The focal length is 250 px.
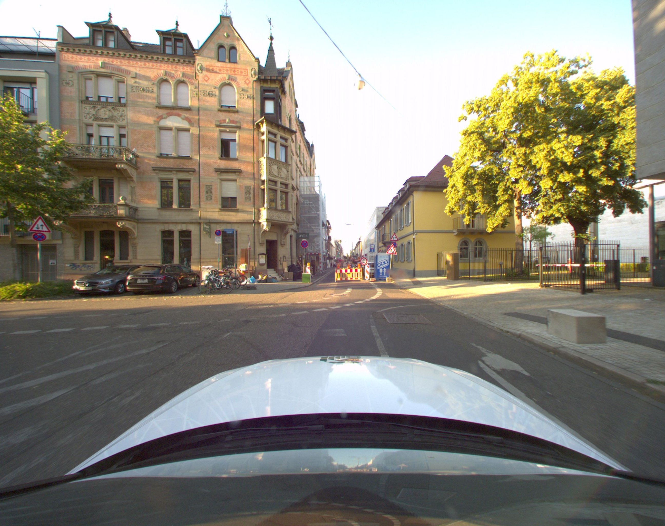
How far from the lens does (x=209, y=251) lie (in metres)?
18.4

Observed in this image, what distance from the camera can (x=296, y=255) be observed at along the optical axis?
24.5 metres

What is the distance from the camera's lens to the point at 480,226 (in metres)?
22.8

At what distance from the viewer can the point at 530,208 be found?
20028 mm

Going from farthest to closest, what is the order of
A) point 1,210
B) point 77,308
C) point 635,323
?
point 1,210, point 77,308, point 635,323

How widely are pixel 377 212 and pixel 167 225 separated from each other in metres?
38.3

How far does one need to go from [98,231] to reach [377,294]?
1984 cm

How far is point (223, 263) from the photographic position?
62.6 feet

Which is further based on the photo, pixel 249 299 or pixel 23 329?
pixel 249 299

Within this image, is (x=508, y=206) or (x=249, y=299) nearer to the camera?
(x=249, y=299)

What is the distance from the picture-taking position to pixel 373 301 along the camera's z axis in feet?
31.9

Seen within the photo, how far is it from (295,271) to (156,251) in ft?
33.3

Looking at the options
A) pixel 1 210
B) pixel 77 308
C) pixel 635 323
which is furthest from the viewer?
pixel 1 210

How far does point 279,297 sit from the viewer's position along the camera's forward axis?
11.1m

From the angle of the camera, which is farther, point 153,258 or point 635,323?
point 153,258

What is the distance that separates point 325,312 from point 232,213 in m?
14.3

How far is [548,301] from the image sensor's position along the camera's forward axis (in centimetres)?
878

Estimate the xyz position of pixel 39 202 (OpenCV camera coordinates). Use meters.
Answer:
(-15.14, -2.99, 12.66)

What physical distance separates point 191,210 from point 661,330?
73.2 ft

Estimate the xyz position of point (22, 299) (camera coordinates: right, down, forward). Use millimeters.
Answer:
(-13791, 1634, 10893)

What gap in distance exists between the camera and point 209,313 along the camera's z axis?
7643mm

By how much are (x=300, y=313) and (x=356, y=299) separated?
11.6 feet

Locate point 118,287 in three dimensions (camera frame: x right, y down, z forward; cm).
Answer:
(-1097, 126, 1249)
